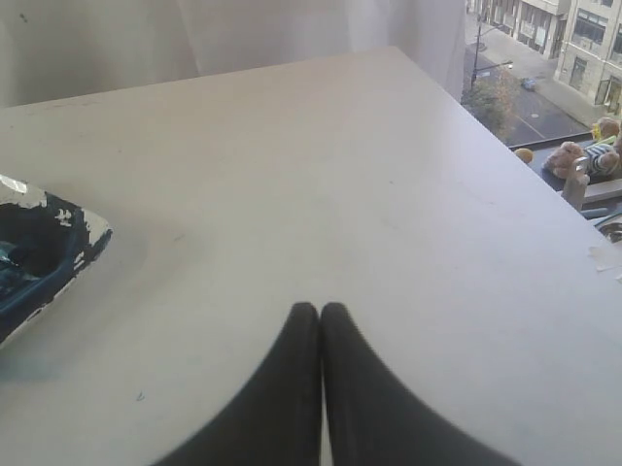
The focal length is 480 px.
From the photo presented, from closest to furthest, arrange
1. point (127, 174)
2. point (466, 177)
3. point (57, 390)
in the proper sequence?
point (57, 390) → point (466, 177) → point (127, 174)

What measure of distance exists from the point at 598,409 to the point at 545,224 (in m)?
0.153

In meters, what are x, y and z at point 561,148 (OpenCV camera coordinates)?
(0.894, -0.229, 1.721)

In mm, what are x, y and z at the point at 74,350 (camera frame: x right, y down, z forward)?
(-154, 91, 316)

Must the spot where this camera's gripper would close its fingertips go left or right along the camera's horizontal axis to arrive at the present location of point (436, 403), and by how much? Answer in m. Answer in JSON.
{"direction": "right", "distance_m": 0.067}

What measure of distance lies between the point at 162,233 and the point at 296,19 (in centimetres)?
48.4

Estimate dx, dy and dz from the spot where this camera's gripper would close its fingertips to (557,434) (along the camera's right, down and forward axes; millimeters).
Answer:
(123, 79, 124)

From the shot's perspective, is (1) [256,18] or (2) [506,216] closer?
(2) [506,216]

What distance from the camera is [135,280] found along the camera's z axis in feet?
1.193

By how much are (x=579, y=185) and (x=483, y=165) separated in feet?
2.558

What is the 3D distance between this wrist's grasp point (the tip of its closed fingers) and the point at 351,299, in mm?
211

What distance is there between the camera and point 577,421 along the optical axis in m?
0.248

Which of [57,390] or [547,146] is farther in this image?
[547,146]

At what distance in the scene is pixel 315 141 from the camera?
510 millimetres

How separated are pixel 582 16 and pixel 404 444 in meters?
3.015

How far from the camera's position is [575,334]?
0.950ft

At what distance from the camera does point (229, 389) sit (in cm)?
28.2

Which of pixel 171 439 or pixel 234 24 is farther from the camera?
pixel 234 24

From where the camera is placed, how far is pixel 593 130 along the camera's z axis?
191.6 cm

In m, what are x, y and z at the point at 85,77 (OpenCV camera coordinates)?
(-0.346, -0.207, 0.741)

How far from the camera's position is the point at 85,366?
305mm

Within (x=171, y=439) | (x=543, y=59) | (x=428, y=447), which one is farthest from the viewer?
(x=543, y=59)

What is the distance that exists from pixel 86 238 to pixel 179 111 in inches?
10.51

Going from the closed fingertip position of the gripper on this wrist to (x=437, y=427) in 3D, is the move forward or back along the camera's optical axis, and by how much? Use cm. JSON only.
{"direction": "back", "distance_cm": 5.3}

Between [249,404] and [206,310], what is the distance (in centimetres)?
26.8

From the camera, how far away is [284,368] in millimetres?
86

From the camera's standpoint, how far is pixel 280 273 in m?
0.355
